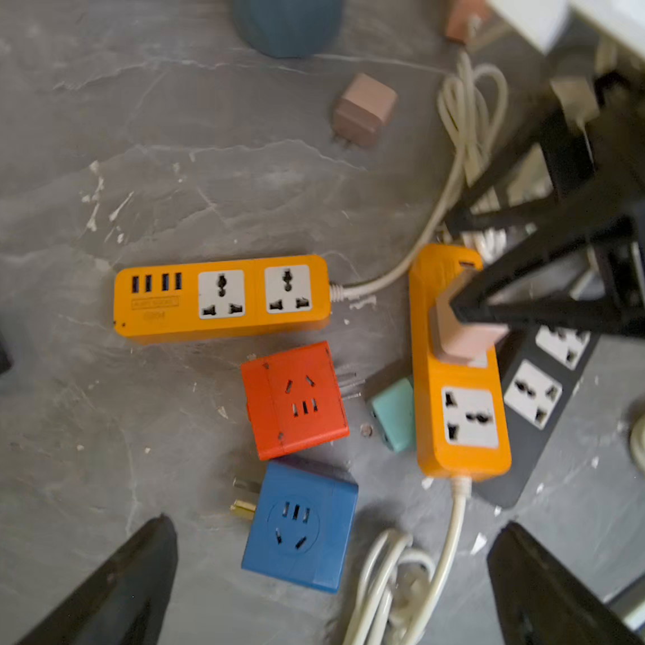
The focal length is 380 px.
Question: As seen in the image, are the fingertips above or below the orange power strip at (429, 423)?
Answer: Below.

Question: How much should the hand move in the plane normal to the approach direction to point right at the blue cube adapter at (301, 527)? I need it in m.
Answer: Left 0.015 m, down 0.111 m.

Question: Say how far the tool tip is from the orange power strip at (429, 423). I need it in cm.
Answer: 13.8 cm.

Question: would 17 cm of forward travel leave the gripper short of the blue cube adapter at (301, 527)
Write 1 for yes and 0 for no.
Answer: 0

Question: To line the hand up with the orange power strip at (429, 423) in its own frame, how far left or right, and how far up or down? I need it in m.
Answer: Right 0.060 m, down 0.057 m.

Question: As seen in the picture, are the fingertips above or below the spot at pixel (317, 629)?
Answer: Above.

